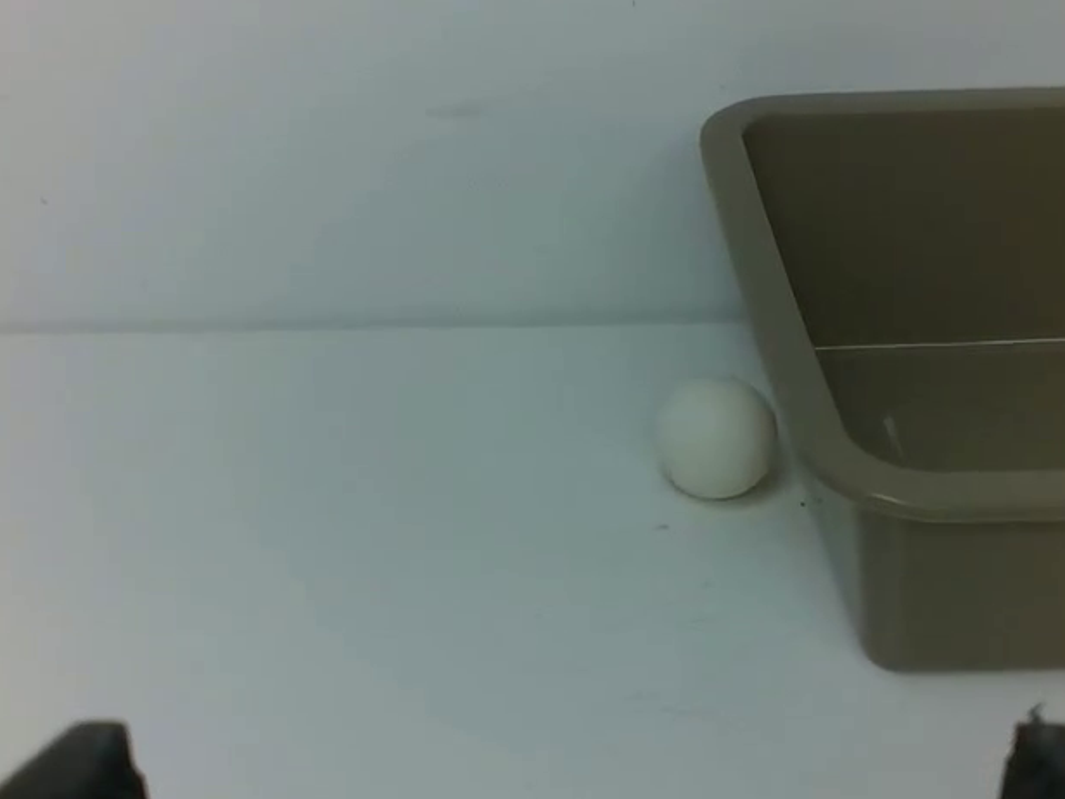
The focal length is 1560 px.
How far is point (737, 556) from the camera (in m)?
0.498
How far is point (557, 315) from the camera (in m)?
0.607
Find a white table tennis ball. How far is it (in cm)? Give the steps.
Pixel: (716, 419)
Edge pixels: (716, 379), (716, 498)
Span in pixels = 498 - 379 = 119 px
Physical span ≈ 4.0 cm
Depth = focal length · physical span / span in pixels = 1560 · 4.0 / 119 = 52.4 cm
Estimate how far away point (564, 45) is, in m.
0.539
